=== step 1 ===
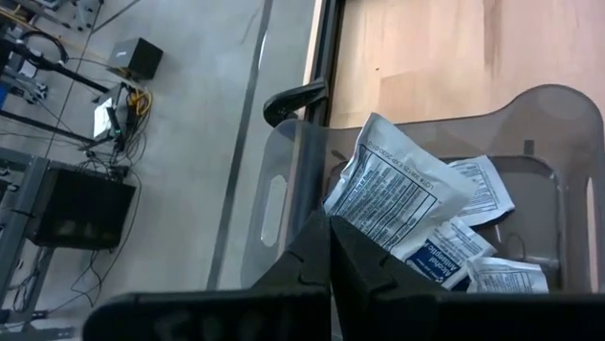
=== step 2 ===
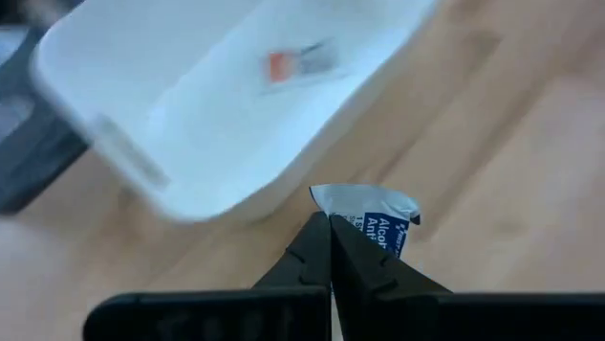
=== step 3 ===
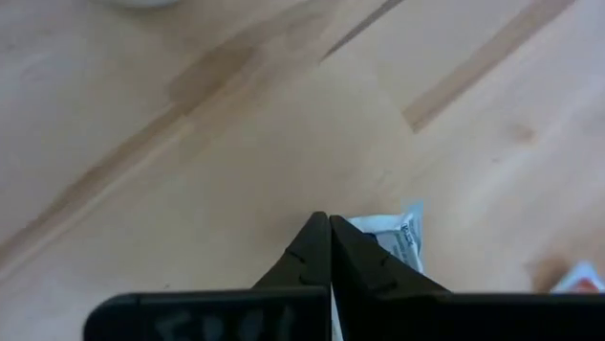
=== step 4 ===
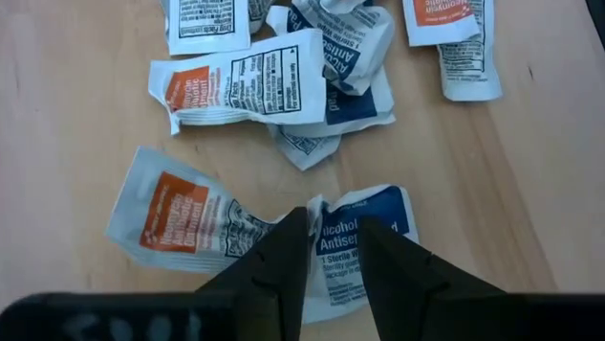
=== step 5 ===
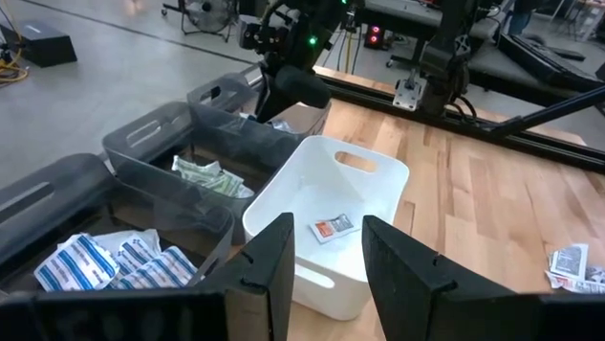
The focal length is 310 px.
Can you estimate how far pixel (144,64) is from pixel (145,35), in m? Around 0.86 metres
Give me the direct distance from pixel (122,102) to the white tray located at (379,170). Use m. Around 2.52 metres
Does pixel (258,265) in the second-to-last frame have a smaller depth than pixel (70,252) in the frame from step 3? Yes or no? Yes
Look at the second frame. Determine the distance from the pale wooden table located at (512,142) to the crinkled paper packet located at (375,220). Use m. Around 0.15 metres
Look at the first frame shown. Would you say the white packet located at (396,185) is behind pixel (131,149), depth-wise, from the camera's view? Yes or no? No
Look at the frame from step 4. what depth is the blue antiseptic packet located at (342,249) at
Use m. Around 0.11 metres
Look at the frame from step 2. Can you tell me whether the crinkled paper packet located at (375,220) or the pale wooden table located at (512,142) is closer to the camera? The crinkled paper packet
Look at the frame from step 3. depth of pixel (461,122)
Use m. Around 0.13 metres
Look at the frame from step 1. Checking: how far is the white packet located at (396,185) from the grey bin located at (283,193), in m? Around 0.16 metres
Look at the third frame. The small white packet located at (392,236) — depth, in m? Around 0.12 metres
